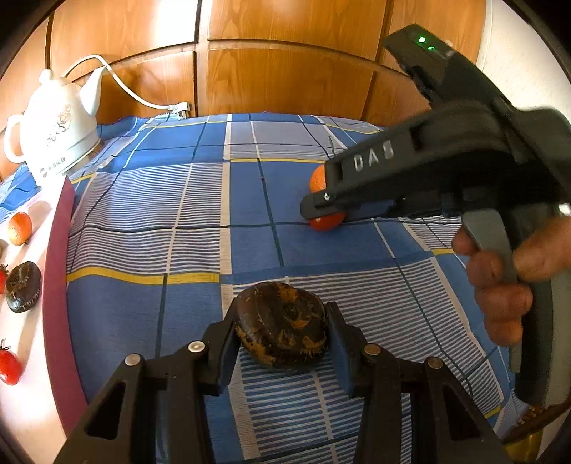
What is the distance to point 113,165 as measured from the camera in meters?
0.207

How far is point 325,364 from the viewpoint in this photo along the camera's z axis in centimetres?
10.2

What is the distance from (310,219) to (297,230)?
0.013 metres

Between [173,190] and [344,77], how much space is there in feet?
1.447

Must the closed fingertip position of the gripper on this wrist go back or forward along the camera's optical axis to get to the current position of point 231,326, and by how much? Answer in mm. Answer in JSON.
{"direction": "back", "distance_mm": 41}

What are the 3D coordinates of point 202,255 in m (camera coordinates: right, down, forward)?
(-0.056, 0.004, 0.143)

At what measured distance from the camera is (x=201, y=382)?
0.198ft

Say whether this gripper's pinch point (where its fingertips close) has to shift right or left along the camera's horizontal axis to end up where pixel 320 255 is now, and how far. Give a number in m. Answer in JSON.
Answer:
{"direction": "right", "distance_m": 0.027}

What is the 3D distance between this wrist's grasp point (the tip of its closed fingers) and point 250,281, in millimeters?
25

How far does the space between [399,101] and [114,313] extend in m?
0.665

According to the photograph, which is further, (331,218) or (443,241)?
(443,241)

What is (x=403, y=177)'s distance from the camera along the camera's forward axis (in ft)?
0.227

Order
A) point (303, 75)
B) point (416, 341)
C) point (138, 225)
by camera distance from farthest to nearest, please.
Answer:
point (303, 75)
point (138, 225)
point (416, 341)

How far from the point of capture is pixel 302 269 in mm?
148

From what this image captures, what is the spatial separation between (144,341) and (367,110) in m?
0.594

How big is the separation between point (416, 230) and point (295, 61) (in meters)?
0.400

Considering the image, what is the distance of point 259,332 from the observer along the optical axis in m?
0.085

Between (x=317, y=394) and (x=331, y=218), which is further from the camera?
(x=331, y=218)

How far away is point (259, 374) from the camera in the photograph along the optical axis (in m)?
0.095

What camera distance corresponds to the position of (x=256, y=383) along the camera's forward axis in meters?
0.092

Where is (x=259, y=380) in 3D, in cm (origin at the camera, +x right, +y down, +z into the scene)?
(-1.2, 6.4, 9.3)

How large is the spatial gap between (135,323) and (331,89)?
52.5 centimetres

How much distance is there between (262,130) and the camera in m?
0.311

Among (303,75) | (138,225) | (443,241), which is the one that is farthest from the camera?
(303,75)

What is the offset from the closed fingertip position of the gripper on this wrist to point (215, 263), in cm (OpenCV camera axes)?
(-4.5, -2.5, 1.0)

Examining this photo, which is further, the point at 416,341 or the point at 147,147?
the point at 147,147

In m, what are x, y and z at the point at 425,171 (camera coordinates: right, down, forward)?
(0.049, -0.027, 0.061)
